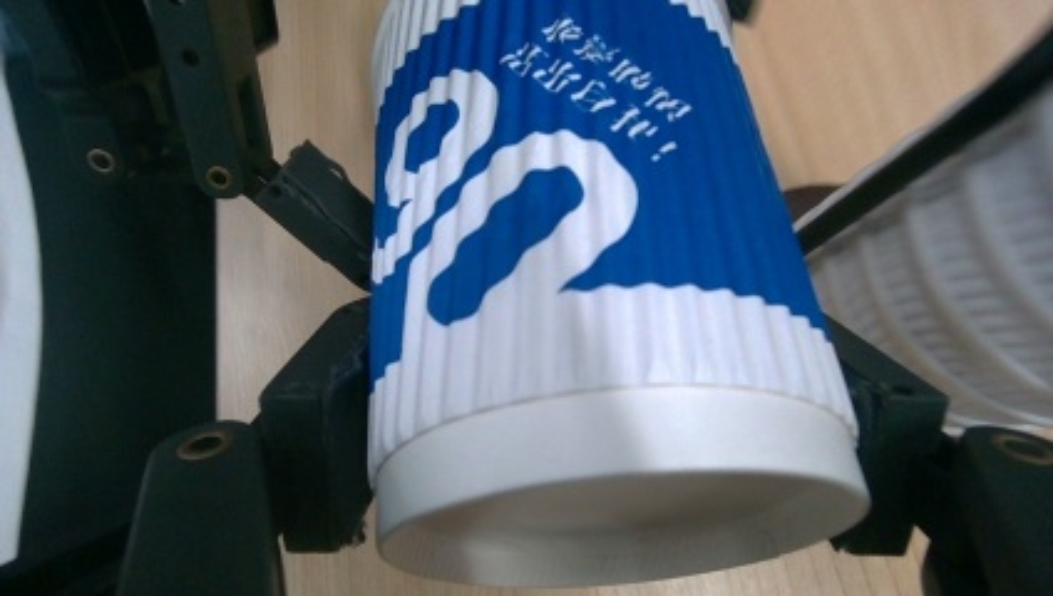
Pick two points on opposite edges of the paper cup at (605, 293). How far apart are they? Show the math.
Real size ≈ 5.4 cm
Edges: (373, 293), (813, 293)
Size in the image = 813 − 373 = 440 px
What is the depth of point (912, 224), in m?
0.114
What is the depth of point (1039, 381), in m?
0.103
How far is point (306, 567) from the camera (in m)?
0.165
